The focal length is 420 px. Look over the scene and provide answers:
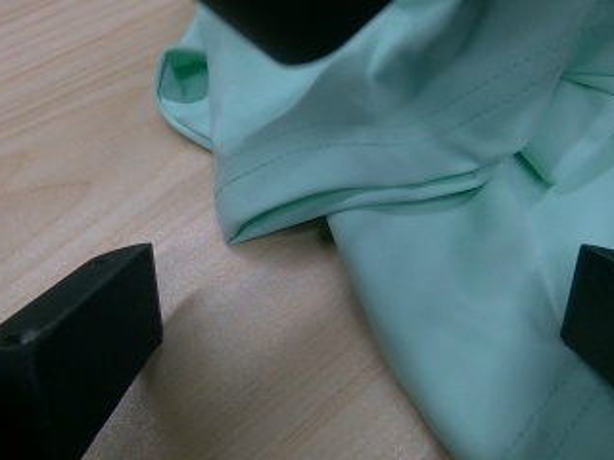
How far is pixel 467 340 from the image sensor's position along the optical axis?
8.1 cm

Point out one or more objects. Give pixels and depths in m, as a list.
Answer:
- mint cloth (495, 238): 0.099 m

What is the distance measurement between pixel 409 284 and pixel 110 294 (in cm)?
5.5

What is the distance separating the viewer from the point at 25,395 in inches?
2.05

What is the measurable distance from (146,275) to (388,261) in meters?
0.050

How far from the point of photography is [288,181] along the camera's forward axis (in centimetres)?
10.0

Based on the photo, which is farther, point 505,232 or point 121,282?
point 505,232

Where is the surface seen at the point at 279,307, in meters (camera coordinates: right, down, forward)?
(-0.007, 0.019, 0.101)

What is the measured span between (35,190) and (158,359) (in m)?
0.062

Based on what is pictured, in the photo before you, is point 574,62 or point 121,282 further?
point 574,62

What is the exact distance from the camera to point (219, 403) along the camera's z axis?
92mm

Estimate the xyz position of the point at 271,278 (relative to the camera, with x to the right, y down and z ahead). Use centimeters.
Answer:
(-0.9, 1.2, 10.5)

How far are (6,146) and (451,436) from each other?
14.0cm

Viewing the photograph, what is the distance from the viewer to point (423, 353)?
8.0cm

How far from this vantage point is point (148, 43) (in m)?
0.144

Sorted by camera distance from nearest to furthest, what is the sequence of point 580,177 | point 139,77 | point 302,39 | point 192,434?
1. point 302,39
2. point 192,434
3. point 580,177
4. point 139,77

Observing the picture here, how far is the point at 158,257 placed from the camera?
0.108 meters

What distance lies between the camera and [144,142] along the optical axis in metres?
0.125
